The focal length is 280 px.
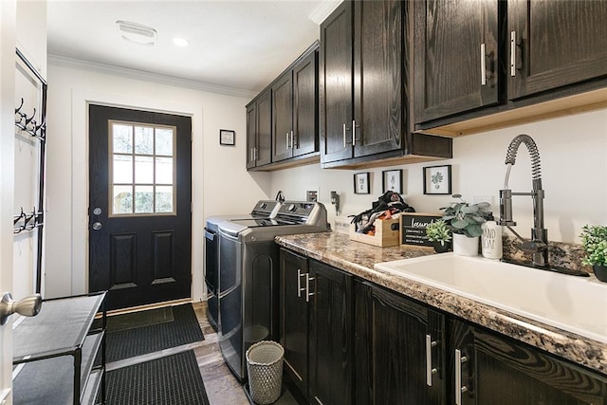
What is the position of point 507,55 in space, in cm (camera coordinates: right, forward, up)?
(68, 92, 49)

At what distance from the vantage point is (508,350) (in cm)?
65

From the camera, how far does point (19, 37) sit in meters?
1.35

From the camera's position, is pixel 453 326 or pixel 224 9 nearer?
pixel 453 326

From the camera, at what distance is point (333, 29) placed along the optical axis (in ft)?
5.74

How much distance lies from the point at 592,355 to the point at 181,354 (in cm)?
234

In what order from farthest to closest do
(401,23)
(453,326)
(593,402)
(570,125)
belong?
1. (401,23)
2. (570,125)
3. (453,326)
4. (593,402)

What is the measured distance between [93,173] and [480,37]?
3179mm

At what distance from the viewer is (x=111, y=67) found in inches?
108

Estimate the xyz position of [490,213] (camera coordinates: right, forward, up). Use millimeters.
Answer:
(806, 1201, -49)

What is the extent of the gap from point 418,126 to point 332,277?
2.57 ft

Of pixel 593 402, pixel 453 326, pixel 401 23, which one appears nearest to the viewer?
pixel 593 402

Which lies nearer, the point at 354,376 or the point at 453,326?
the point at 453,326

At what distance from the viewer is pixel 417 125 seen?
1.25 metres

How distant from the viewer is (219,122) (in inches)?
129

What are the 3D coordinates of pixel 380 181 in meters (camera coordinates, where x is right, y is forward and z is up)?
(0.53, 1.91, 0.14)

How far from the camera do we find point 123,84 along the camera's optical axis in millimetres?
2812

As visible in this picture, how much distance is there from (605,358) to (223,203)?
10.5 ft

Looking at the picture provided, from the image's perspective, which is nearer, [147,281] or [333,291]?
[333,291]

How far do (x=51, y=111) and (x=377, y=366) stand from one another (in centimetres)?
330

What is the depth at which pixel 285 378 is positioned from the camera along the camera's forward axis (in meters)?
1.85

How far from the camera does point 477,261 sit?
1.15 metres

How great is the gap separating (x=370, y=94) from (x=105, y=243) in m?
2.82
